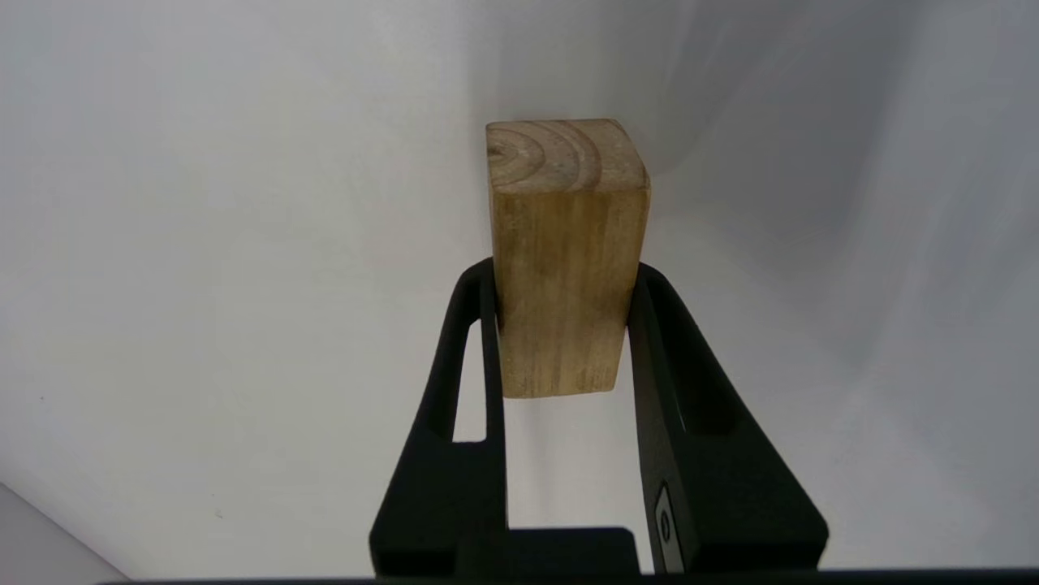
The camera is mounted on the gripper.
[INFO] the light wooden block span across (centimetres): 3
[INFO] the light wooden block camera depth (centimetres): 10
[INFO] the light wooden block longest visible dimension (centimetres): 6
